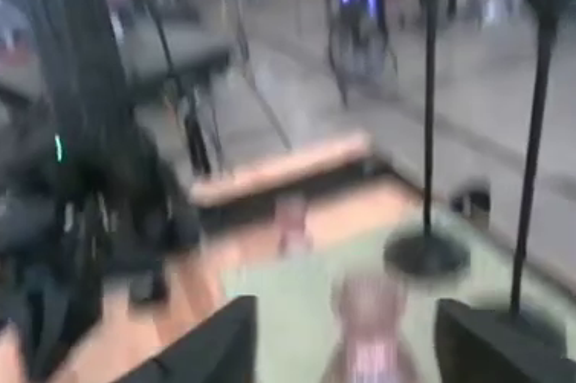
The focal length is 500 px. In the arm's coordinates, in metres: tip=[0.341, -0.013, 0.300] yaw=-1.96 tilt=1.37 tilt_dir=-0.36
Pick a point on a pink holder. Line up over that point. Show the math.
Pink holder: at (375, 356)
Where the gripper would land: below the picture
Gap right in the picture ≈ 0.011 m
Gap up in the picture ≈ 0.103 m
Picture right, in the arm's axes = (cos(yaw), sin(yaw)) = (cos(-1.96), sin(-1.96)) = (-0.379, -0.925)
Picture up, in the arm's axes = (-sin(yaw), cos(yaw)) = (0.925, -0.379)
Move = gap right * picture right + gap up * picture up = 0.011 * (-0.379, -0.925) + 0.103 * (0.925, -0.379) = (0.091, -0.049) m
Target = tip + move = (0.341, -0.013) + (0.091, -0.049) = (0.432, -0.062) m
Distance to move = sqrt(0.091^2 + (-0.049)^2) = 0.103 m
Already lined up (within 0.02 m)? 0.103 >= 0.02, so no
